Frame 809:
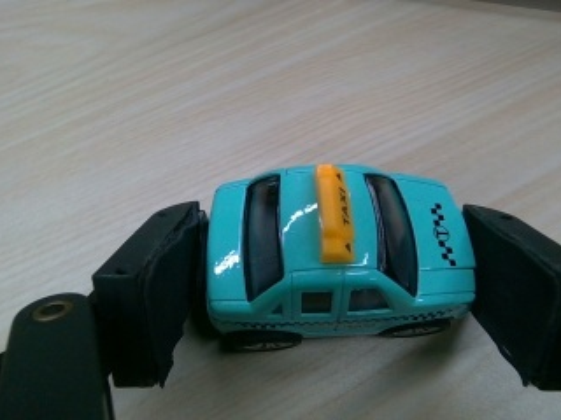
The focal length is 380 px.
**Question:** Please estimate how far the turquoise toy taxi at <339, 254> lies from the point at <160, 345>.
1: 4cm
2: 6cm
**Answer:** 1

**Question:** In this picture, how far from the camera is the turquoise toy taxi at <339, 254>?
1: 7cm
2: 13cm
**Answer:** 1

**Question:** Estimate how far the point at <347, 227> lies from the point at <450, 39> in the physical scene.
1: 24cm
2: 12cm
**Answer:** 2

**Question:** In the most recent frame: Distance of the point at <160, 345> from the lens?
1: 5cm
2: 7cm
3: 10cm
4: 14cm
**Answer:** 2

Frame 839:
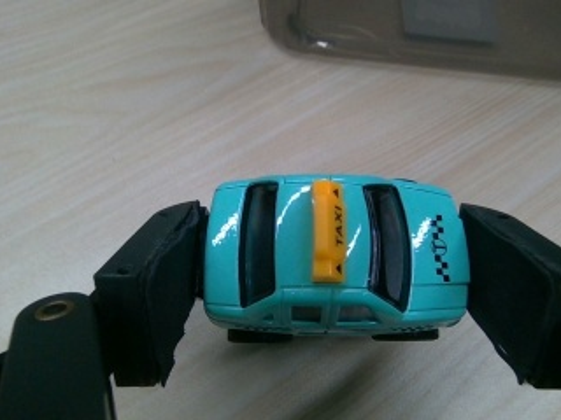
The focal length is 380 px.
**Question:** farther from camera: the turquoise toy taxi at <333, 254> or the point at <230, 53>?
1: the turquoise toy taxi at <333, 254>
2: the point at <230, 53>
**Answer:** 2

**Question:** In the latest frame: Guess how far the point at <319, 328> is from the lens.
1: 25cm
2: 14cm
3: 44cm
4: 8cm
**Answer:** 4

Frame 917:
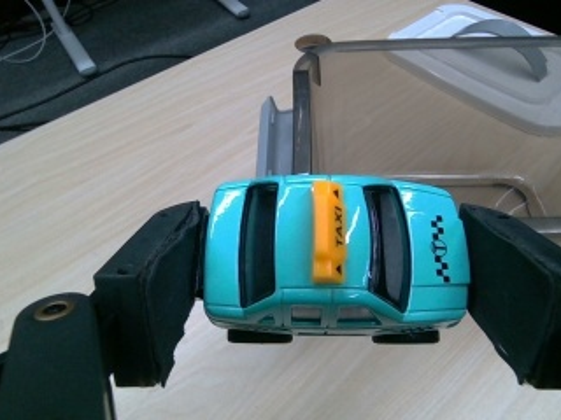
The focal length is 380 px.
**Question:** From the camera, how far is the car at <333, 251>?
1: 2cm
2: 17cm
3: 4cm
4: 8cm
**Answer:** 4

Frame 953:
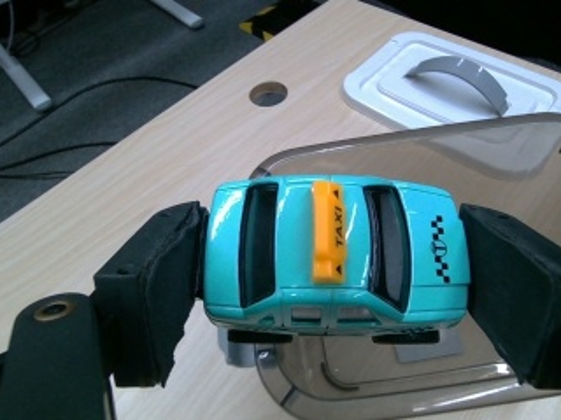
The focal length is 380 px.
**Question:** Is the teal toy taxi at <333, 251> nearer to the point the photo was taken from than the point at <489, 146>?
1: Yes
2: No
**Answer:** 1

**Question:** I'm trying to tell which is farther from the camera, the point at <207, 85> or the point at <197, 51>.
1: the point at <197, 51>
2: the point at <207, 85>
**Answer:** 1

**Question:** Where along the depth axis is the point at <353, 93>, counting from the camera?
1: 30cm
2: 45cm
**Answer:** 2

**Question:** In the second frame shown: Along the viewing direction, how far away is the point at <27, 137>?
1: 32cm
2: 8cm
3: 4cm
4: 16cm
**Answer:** 4

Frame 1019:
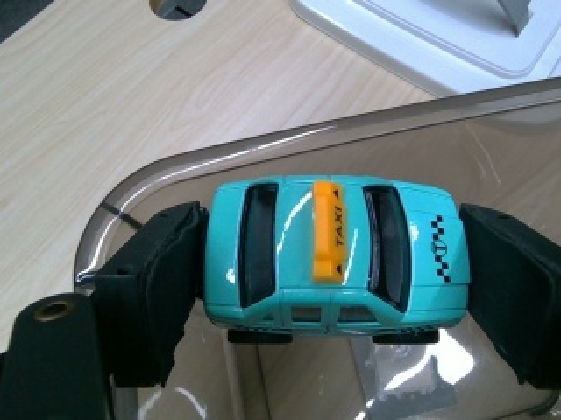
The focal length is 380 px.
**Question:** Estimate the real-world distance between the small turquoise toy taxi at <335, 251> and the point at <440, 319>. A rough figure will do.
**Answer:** 3cm

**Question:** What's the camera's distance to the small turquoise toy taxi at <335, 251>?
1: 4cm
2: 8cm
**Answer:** 2

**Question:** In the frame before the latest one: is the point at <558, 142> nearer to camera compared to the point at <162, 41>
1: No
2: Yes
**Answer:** 2

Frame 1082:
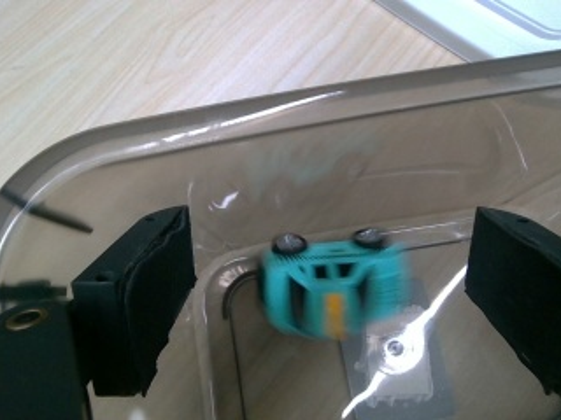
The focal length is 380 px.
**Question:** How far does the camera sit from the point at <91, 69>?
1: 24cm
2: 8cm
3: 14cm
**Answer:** 1

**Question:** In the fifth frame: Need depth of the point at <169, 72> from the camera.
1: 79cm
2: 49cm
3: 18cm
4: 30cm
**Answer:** 4

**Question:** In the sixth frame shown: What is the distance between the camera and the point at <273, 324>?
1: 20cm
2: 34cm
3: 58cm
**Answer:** 1

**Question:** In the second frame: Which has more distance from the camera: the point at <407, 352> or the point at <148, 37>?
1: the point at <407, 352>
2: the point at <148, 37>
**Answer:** 2

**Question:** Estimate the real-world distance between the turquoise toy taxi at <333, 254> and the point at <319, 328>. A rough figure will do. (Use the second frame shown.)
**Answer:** 2cm

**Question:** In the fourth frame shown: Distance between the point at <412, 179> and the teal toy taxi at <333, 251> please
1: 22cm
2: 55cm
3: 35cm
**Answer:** 1

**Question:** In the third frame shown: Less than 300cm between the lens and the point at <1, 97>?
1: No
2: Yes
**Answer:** 2

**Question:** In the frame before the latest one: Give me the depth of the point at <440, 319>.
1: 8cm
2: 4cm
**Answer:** 1

